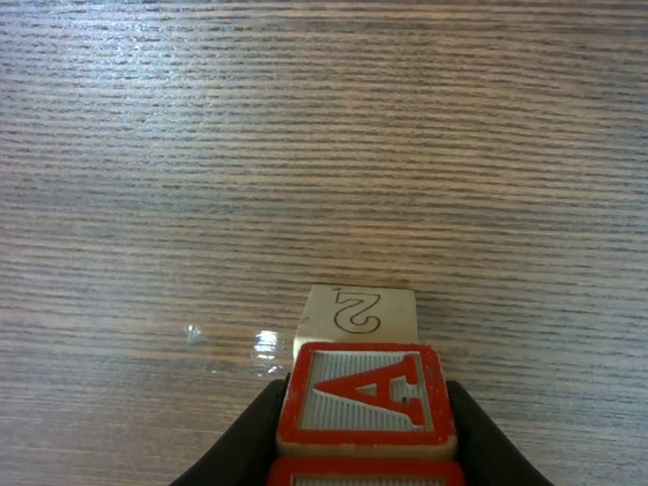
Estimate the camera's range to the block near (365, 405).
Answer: 7.7 cm.
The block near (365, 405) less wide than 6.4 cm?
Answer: Yes.
